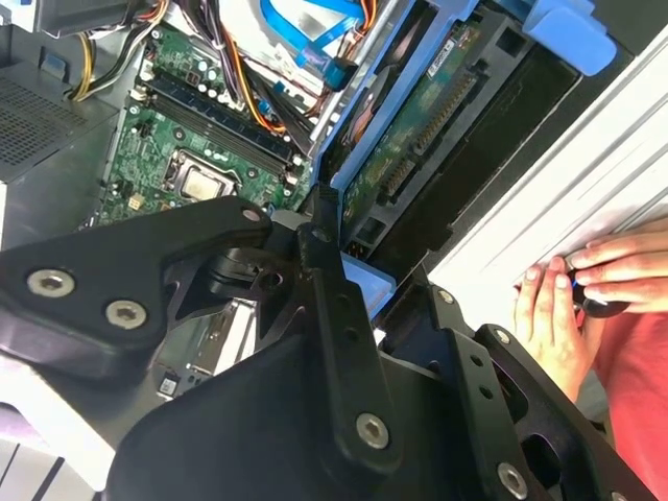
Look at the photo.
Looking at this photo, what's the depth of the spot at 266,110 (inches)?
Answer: 13.2
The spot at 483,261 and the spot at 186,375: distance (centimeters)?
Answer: 34.0
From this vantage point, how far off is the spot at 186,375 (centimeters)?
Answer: 40.4
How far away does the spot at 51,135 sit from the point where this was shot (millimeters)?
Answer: 322
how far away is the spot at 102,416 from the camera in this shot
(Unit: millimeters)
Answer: 64
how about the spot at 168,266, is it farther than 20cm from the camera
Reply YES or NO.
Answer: NO.
